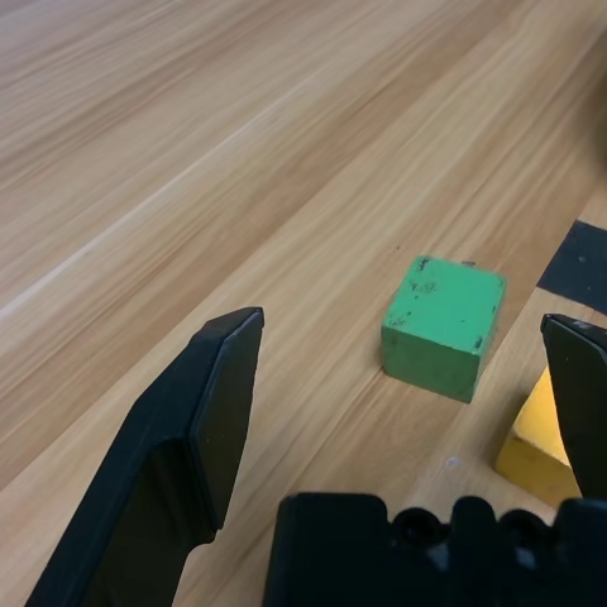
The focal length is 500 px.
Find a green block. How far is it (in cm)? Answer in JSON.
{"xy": [445, 324], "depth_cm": 19.1}
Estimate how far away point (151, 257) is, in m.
0.28
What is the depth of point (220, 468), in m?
0.09
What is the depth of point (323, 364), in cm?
22.9
